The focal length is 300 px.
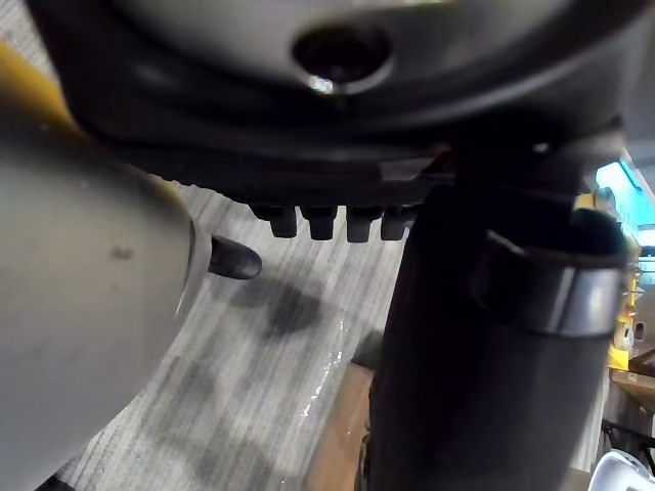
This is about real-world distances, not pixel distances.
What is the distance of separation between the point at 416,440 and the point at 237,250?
540 millimetres

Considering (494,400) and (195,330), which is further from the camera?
(195,330)

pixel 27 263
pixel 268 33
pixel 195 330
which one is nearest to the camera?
pixel 268 33

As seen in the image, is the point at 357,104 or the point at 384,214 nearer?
the point at 357,104

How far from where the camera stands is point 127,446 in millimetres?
515

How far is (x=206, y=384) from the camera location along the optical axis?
571mm

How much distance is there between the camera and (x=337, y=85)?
4.5 cm

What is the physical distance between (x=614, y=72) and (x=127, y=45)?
66mm

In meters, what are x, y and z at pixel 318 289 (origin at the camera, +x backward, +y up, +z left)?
(-0.681, -0.063, 0.050)

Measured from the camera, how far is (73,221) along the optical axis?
0.128 metres

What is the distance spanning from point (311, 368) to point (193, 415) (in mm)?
240

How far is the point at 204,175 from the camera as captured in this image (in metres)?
0.070

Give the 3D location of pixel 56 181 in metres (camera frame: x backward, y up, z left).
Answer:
(-0.121, 0.032, 0.114)

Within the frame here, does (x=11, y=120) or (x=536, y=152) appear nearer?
(x=536, y=152)

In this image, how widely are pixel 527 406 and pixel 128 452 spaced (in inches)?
26.93

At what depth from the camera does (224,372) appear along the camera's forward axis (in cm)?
58.6

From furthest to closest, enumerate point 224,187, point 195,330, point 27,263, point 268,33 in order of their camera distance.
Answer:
point 195,330
point 27,263
point 224,187
point 268,33

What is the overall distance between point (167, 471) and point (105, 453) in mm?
106

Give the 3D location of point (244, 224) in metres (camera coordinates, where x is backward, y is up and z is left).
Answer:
(-0.599, 0.073, 0.191)

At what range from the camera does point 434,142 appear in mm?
51

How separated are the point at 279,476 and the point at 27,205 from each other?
28.05 inches

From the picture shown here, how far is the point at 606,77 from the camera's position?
0.133 ft

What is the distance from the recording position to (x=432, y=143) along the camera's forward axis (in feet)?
0.168
